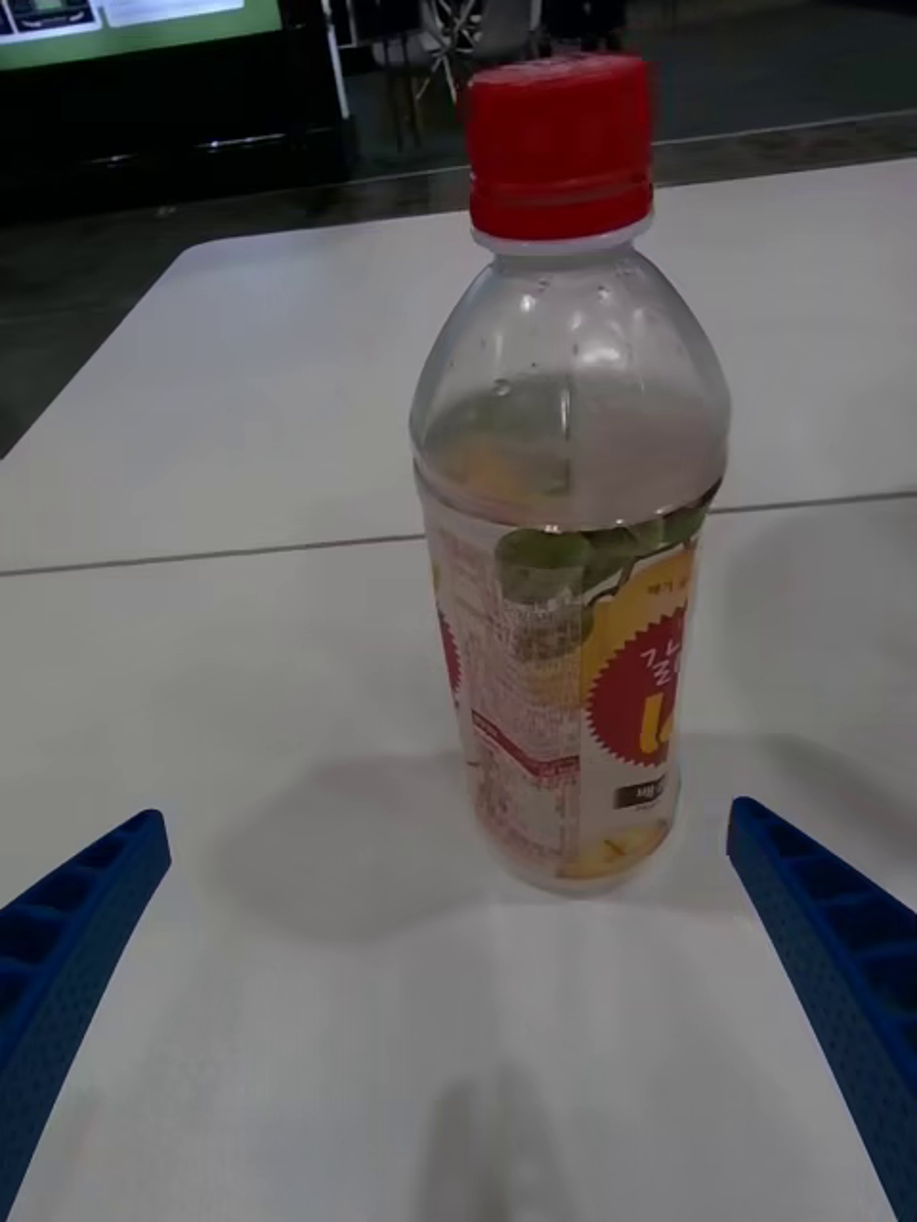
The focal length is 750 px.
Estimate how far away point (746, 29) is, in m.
4.596
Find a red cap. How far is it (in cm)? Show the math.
Position in the image: (562, 149)
Opposite edges: (467, 147), (652, 147)
Apparent span = 652 − 467 = 185 px
True span ≈ 3.1 cm
Distance = focal length × true span ÷ apparent span = 750 × 3.1 ÷ 185 = 12.6 cm
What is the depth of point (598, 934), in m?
0.225
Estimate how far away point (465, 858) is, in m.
0.249
